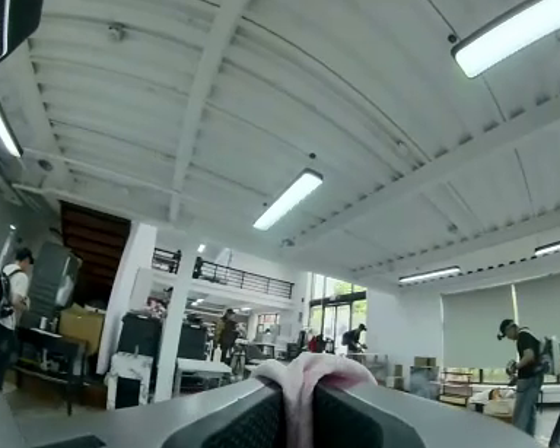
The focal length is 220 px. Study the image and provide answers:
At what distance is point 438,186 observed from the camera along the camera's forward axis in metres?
1.97

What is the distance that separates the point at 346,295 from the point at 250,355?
3131 millimetres

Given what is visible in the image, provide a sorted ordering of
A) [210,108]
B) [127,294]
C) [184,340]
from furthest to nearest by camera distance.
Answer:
[127,294]
[184,340]
[210,108]

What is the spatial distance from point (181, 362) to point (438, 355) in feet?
17.40

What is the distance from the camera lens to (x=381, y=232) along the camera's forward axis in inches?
118.50

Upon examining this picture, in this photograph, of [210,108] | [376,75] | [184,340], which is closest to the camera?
[376,75]

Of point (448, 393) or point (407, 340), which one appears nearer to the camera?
point (448, 393)

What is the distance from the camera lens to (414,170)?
1.88 metres

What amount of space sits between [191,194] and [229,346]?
258.0 cm

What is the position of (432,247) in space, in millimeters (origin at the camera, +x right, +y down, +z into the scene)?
(2530, 308, 3134)

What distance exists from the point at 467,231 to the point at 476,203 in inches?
28.79

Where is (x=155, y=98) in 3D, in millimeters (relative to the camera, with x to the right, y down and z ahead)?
(-1023, -1056, 1635)

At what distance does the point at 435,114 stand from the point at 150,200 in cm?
349.1

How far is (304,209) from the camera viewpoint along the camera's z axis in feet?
9.30

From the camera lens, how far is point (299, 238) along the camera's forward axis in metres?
3.47

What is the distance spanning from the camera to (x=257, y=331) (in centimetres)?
535.3

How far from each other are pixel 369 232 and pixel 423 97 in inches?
82.88

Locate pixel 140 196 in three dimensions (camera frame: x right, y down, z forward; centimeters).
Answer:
(-200.4, -45.4, 297.3)

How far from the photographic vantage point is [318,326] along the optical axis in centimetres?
549.9

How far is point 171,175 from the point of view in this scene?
2.53 meters

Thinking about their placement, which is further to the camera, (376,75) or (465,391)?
(465,391)

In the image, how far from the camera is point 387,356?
15.277 ft

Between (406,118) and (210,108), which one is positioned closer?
(406,118)
